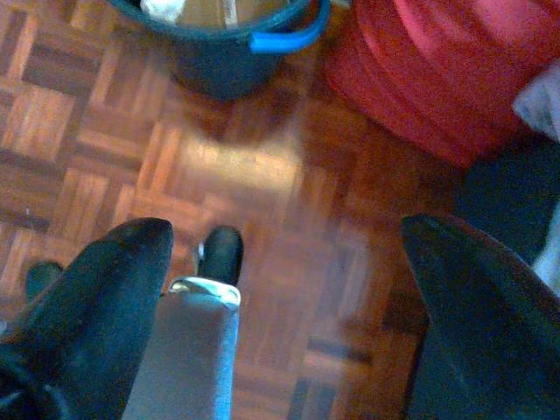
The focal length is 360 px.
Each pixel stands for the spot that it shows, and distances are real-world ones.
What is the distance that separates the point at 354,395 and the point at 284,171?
43.2 cm

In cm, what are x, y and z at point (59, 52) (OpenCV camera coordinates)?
(-38.7, -27.1, 61.9)

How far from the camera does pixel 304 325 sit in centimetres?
64.9

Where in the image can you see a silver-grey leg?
[188, 351]

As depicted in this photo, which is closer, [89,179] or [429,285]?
[429,285]

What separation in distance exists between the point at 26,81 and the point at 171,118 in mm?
260

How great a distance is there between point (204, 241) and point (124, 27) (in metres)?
0.40

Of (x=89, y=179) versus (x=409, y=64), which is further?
(x=89, y=179)

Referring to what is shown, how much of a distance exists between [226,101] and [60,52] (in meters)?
0.30

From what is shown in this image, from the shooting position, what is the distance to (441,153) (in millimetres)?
543

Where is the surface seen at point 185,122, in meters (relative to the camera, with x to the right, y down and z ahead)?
(-0.169, -0.148, 0.630)

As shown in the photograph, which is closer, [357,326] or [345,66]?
[345,66]

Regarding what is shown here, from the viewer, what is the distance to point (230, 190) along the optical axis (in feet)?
2.10

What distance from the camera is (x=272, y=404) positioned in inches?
25.55

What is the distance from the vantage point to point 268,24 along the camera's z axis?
39.6cm

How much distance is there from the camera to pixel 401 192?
0.65 metres

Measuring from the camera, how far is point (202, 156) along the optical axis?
25.06 inches

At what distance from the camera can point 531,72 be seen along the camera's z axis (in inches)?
12.39
